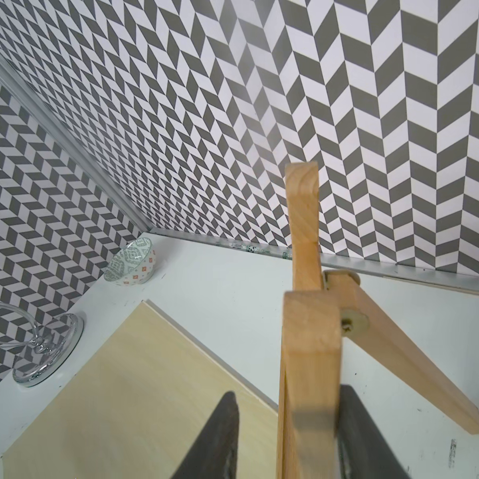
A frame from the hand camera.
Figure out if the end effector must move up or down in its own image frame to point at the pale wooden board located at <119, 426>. down
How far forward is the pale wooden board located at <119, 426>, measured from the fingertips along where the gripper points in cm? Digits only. 16.4
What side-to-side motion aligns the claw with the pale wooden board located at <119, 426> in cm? 19.8 to the left
